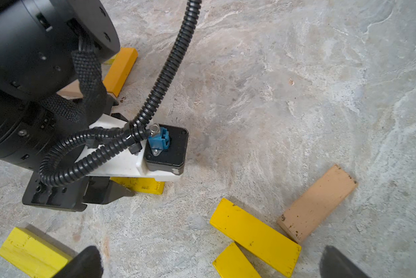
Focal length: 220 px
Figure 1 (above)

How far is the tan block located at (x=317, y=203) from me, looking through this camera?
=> 23.6 cm
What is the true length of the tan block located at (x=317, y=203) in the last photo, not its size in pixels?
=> 9.0 cm
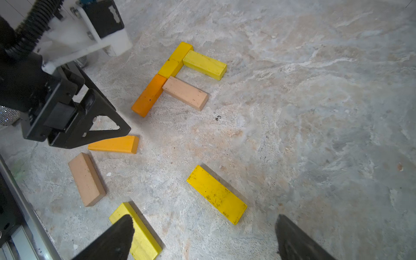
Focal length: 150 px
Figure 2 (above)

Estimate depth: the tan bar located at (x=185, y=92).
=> 28.3 cm
